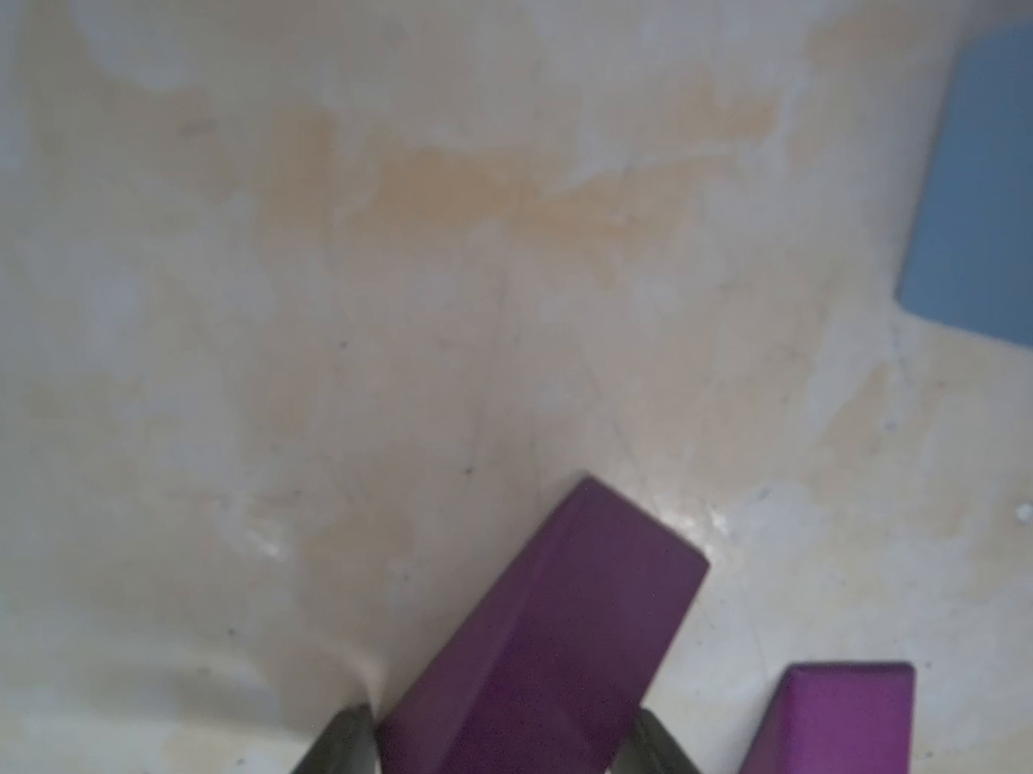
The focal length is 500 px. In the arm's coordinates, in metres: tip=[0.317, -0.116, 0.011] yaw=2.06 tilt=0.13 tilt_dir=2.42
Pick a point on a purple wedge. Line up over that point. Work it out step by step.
Purple wedge: pixel (529, 663)
Spot straight below the gripper: (479, 724)
Error right in the image ≈ 0.006 m
Error up in the image ≈ 0.025 m
Image right, in the arm's axes = (cos(yaw), sin(yaw)) = (cos(2.06), sin(2.06)) = (-0.470, 0.883)
Image up, in the arm's axes = (-sin(yaw), cos(yaw)) = (-0.883, -0.470)
Move = error right × image right + error up × image up = 0.006 × (-0.470, 0.883) + 0.025 × (-0.883, -0.470) = (-0.025, -0.006) m
New position = tip + move = (0.317, -0.116) + (-0.025, -0.006) = (0.292, -0.122) m
Length of the move = √((-0.025)² + (-0.006)²) = 0.026 m
Lined up before moving (within 0.02 m)? 0.026 ≥ 0.02, so no
